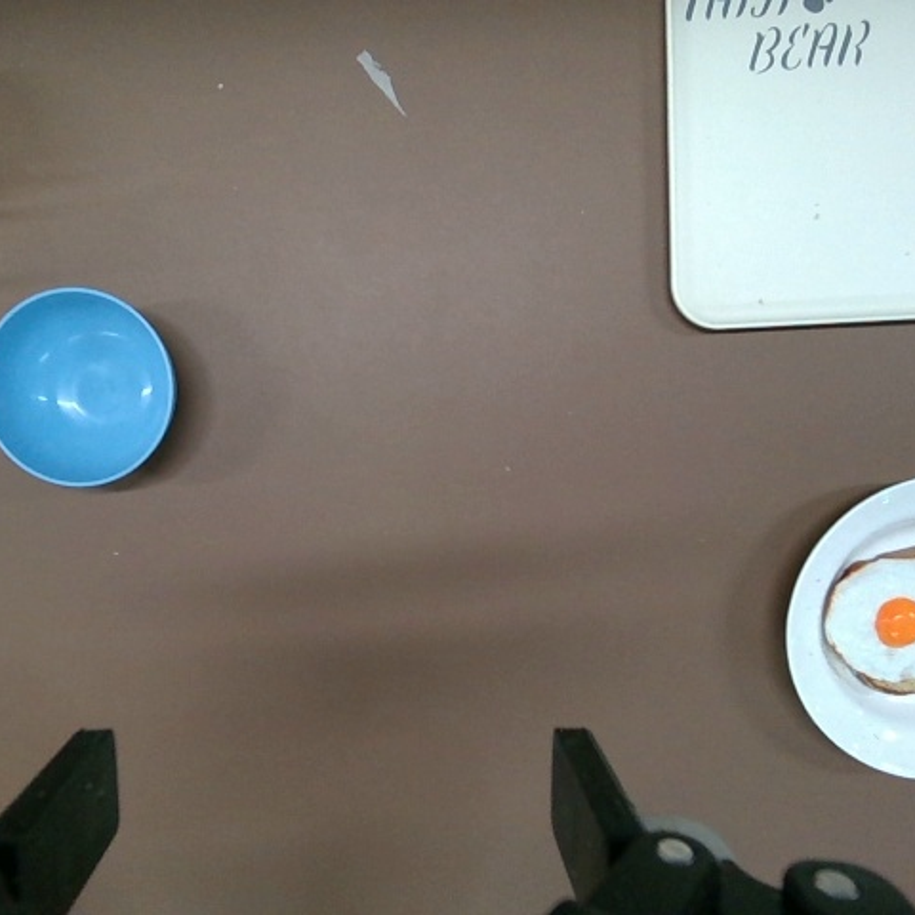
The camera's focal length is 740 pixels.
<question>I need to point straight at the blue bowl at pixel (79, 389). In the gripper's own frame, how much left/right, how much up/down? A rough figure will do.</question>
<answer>To line the gripper up with the blue bowl at pixel (79, 389) in its own frame, it should move 21 centimeters to the left and 8 centimeters up.</answer>
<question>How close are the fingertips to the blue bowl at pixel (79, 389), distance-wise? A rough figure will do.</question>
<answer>Around 45 centimeters to the blue bowl at pixel (79, 389).</answer>
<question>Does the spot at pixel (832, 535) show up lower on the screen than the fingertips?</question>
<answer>No.</answer>
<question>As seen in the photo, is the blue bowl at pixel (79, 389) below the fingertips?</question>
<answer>No.</answer>
